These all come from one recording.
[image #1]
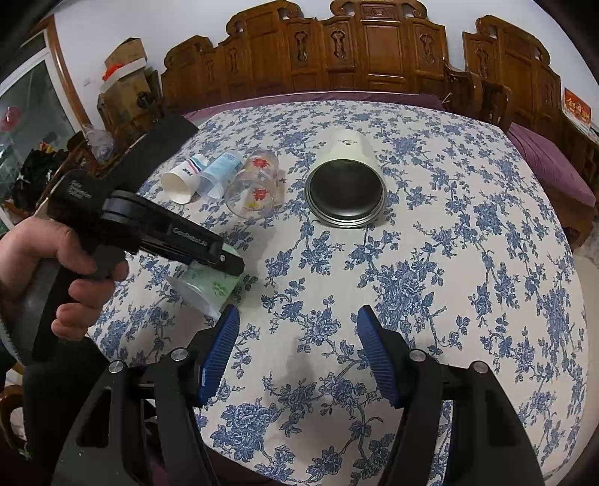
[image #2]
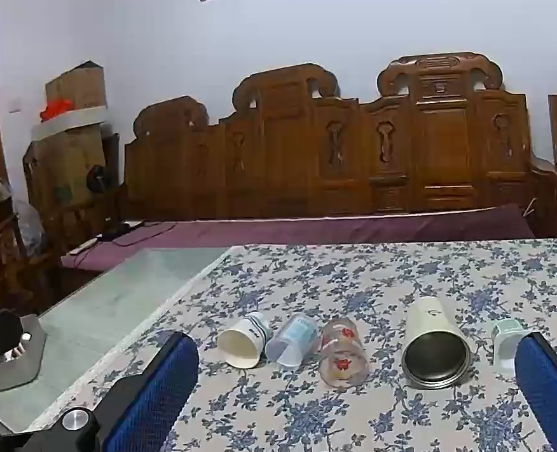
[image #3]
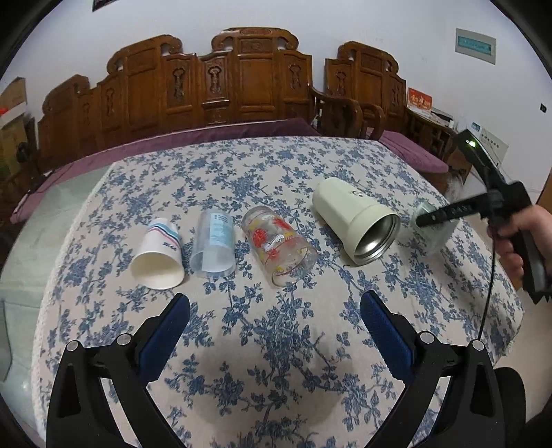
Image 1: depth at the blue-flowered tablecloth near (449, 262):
22 centimeters
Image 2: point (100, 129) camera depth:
229 centimeters
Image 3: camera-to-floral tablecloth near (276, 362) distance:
20 centimeters
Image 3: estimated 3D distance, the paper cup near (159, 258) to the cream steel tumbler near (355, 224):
25 centimeters
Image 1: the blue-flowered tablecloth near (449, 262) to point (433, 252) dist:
2 centimeters
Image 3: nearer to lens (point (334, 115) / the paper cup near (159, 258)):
the paper cup near (159, 258)
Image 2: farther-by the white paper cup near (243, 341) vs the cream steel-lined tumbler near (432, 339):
11 centimeters
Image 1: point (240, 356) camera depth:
20 centimeters
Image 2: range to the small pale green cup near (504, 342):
44 centimeters
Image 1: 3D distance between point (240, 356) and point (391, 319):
15 centimeters
